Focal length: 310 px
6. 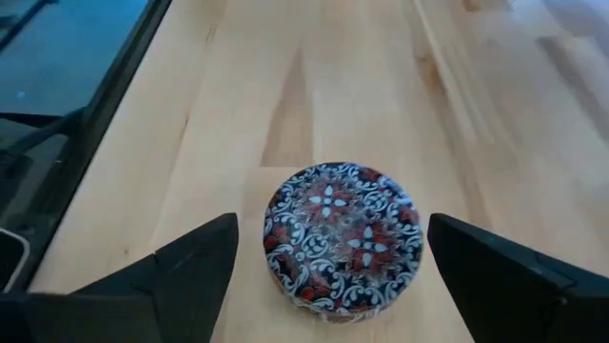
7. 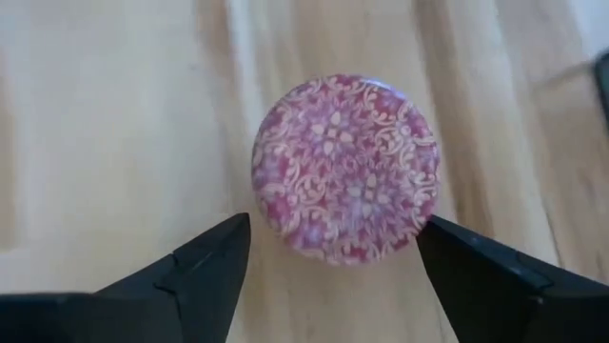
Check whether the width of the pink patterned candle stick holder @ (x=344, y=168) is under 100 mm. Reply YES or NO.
YES
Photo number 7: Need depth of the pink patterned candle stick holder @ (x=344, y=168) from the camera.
Looks like 88 mm.
